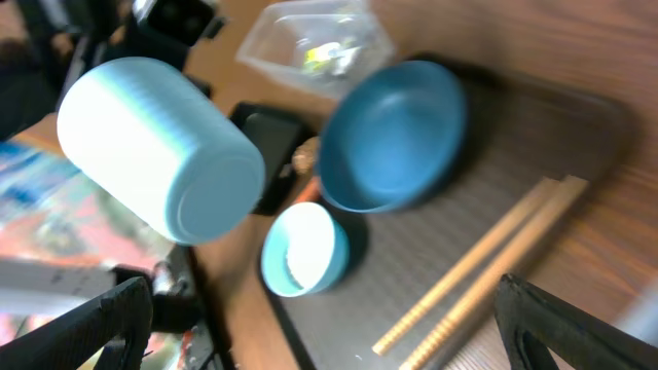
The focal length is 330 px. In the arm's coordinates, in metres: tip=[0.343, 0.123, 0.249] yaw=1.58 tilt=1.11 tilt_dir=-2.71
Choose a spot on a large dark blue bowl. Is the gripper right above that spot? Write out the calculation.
Large dark blue bowl: pixel (396, 127)
Where the gripper would land: (532, 352)
Error right in the image ≈ -0.089 m
Error up in the image ≈ 0.272 m
Image right, in the arm's axes = (cos(yaw), sin(yaw)) = (cos(1.58), sin(1.58)) = (-0.009, 1.000)
Image up, in the arm's axes = (-sin(yaw), cos(yaw)) = (-1.000, -0.009)
Move = error right × image right + error up × image up = -0.089 × (-0.009, 1.000) + 0.272 × (-1.000, -0.009) = (-0.271, -0.091) m
Target = tip + move = (0.343, 0.123) + (-0.271, -0.091) = (0.072, 0.032) m
Distance to move = √((-0.271)² + (-0.091)²) = 0.286 m
Lined up (within 0.02 m)? 0.286 ≥ 0.02, so no
